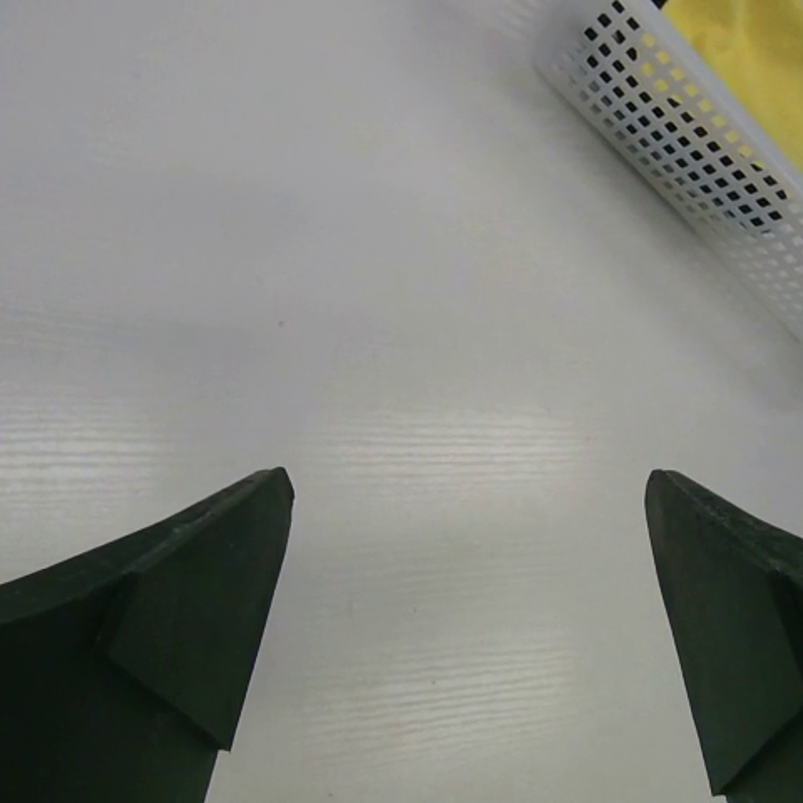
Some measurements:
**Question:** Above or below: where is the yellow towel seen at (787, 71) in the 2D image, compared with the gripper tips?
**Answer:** Above.

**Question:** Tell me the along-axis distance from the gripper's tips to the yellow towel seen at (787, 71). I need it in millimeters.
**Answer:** Around 350 millimeters.

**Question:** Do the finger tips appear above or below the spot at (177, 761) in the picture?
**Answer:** Above.

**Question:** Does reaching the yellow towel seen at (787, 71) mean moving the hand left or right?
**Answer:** Right.

